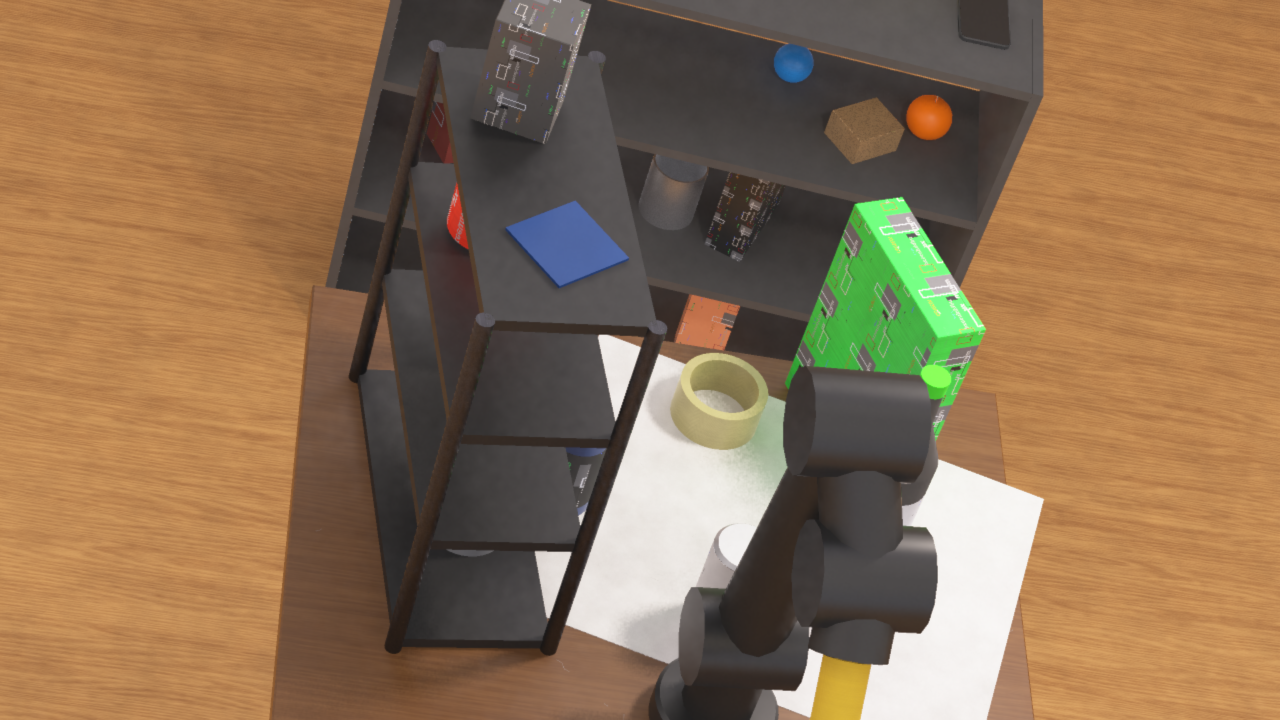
- The tile near column 567, row 244 is how far from the camera? No need to be exact.
- roughly 9 feet
- Depth estimate for pixel column 494, row 88, please. No need to be exact.
- roughly 9 feet
- I need to know which of the box near column 529, row 65 and pixel column 273, row 637 is farther from the camera.
- pixel column 273, row 637
- Tell me the distance from the viewpoint to pixel column 644, row 218. No need to be exact.
- roughly 15 feet
- Can you estimate how far pixel column 47, row 299 is from the tile near column 567, row 244? No need to be exact.
- roughly 6 feet
- Please report the distance between the lens and pixel column 47, row 299. No need to be exact.
- roughly 15 feet
- How far apart, point to point, are the box near column 529, row 65 and pixel column 936, row 359? No need to be exact.
- roughly 2 feet
